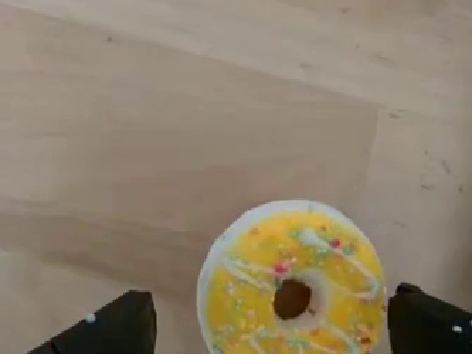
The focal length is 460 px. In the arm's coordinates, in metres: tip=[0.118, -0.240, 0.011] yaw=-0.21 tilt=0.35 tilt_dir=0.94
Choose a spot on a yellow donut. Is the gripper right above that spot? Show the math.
Yellow donut: pixel (289, 283)
Spot straight below the gripper: (272, 301)
Gap right in the image ~ 0.006 m
Gap up in the image ~ 0.002 m
Image right, in the arm's axes = (cos(yaw), sin(yaw)) = (cos(-0.21), sin(-0.21)) = (0.978, -0.208)
Image up, in the arm's axes = (-sin(yaw), cos(yaw)) = (0.208, 0.978)
Move = gap right * image right + gap up * image up = 0.006 * (0.978, -0.208) + 0.002 * (0.208, 0.978) = (0.006, 0.001) m
Target = tip + move = (0.118, -0.240) + (0.006, 0.001) = (0.124, -0.239) m
Distance to move = sqrt(0.006**2 + 0.001**2) = 0.006 m
Lined up (within 0.02 m)? 0.006 < 0.02, so yes
